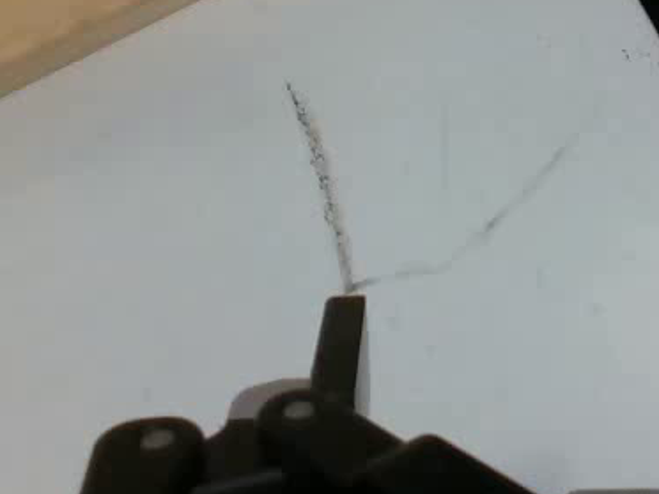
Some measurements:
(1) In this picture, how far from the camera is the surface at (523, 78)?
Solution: 13.5 inches
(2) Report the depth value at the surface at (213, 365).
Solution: 12.6 inches
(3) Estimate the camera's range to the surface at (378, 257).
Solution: 12.9 inches
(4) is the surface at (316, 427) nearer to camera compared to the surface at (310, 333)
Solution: Yep
